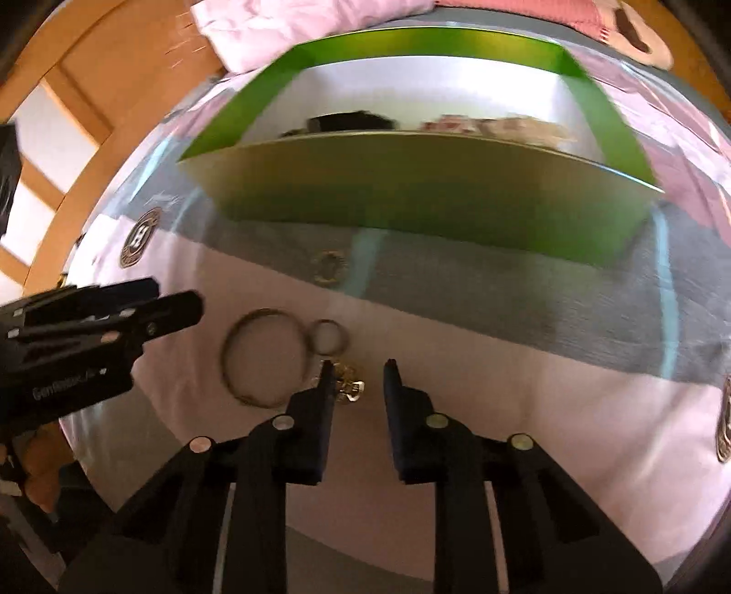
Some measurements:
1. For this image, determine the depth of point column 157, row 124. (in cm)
37.4 cm
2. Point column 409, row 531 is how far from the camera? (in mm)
97 mm
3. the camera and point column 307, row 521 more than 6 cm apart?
Yes
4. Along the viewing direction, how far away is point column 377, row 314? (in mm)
144 mm
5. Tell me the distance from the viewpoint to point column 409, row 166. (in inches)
4.3 in
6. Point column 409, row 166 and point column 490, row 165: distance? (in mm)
35 mm
